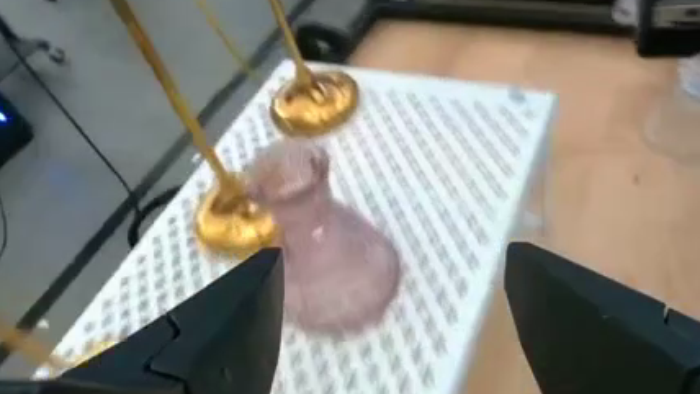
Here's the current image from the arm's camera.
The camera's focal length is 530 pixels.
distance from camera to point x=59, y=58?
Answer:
Maybe 257.0 cm.
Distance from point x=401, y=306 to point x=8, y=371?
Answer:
About 165.9 cm apart.
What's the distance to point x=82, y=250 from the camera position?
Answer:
Looks like 174.3 cm.
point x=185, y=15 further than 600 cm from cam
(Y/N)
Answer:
N
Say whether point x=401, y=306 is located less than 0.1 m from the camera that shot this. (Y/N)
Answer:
N
